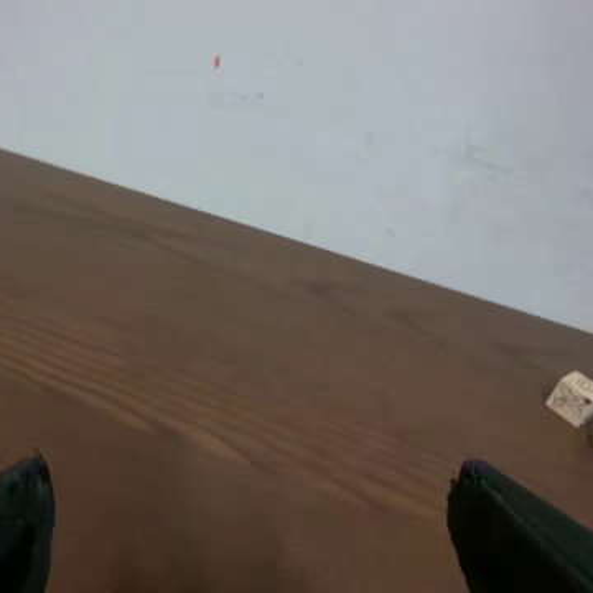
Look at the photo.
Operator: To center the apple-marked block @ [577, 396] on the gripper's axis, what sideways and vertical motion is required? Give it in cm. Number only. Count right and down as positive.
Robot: 26.1, 18.7
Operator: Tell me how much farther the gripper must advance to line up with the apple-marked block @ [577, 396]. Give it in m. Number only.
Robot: 0.280
